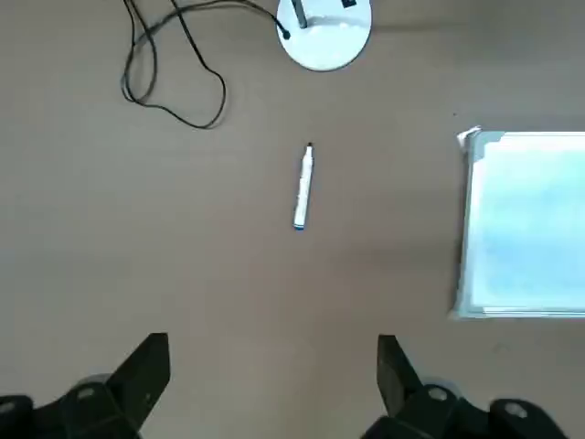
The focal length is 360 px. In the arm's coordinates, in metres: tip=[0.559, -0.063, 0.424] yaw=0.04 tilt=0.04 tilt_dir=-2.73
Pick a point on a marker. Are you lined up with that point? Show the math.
Marker: at (302, 187)
Spot straight below the gripper: (302, 219)
Error right in the image: about -0.001 m
Error up in the image: about 0.050 m
Image right, in the arm's axes = (cos(yaw), sin(yaw)) = (cos(0.04), sin(0.04)) = (0.999, 0.040)
Image up, in the arm's axes = (-sin(yaw), cos(yaw)) = (-0.040, 0.999)
Move = error right * image right + error up * image up = -0.001 * (0.999, 0.040) + 0.050 * (-0.040, 0.999) = (-0.003, 0.050) m
New position = tip + move = (0.559, -0.063) + (-0.003, 0.050) = (0.556, -0.013) m
Length of the move = sqrt((-0.003)^2 + 0.050^2) = 0.050 m
Lined up (within 0.02 m)? 0.050 >= 0.02, so no
